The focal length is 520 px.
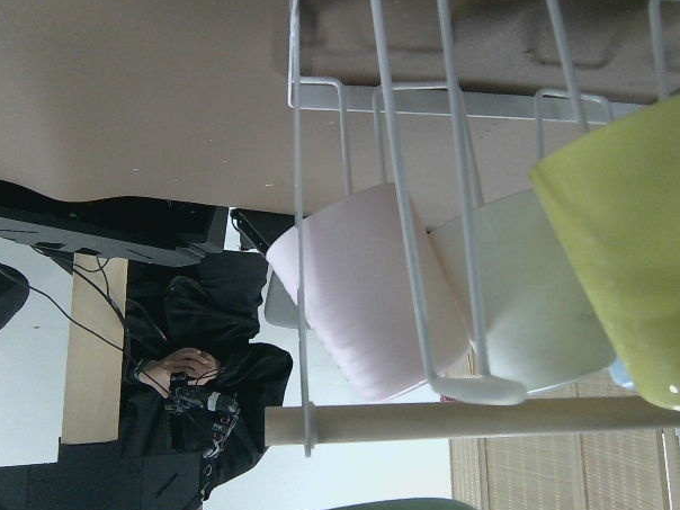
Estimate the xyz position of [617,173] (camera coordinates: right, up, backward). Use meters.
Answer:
(0.076, 0.022, -0.144)

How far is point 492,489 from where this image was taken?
6.139ft

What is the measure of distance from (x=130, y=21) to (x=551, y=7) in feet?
0.57

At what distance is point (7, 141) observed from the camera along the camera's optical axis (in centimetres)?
34.9

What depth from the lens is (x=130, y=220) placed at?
0.51 meters

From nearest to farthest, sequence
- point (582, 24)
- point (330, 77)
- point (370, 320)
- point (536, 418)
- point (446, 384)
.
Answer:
point (446, 384), point (536, 418), point (370, 320), point (582, 24), point (330, 77)

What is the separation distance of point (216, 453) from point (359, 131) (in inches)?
40.69

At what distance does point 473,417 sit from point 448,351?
3.5 centimetres

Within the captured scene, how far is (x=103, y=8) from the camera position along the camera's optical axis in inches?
8.71

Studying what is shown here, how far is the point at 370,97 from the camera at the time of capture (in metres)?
0.29

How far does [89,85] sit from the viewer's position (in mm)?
282

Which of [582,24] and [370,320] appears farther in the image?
[582,24]

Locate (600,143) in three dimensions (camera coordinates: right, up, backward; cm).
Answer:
(7.2, 3.1, -14.5)

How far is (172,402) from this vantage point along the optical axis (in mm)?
1327

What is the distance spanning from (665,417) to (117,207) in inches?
18.50

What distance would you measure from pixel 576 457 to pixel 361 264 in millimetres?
1651

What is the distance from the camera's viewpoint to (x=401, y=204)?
0.17 metres

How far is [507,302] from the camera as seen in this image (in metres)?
0.22

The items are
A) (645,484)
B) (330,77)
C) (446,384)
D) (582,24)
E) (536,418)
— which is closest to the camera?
(446,384)

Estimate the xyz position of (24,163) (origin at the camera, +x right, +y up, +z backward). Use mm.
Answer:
(-235, 68, -389)

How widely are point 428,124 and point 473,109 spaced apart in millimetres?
48

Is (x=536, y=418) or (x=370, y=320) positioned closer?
(x=536, y=418)

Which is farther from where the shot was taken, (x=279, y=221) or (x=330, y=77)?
(x=279, y=221)
